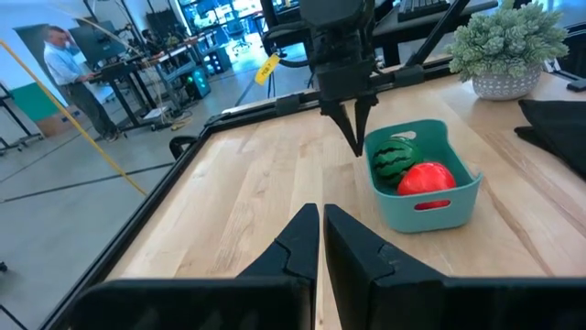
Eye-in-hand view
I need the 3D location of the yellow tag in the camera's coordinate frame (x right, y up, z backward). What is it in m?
-0.039, 0.131, -0.397

